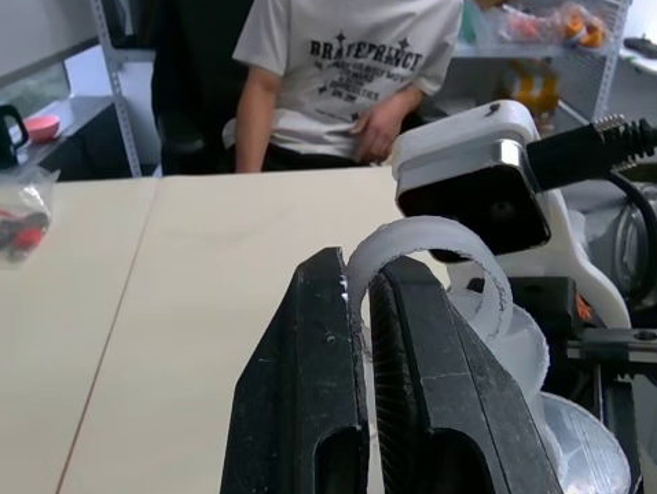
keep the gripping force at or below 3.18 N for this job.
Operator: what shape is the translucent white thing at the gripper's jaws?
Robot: it's a curved, ring-like band.
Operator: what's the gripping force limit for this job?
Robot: 3.18 N
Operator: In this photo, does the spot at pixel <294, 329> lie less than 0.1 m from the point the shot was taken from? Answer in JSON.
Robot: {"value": true}
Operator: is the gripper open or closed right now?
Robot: it's nearly closed, with just a narrow gap between the jaws.
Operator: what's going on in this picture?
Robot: a black robot gripper with a translucent white ring at its jaws is over a pale table, with someone in a white t-shirt sitting on the far side and shelves behind them.
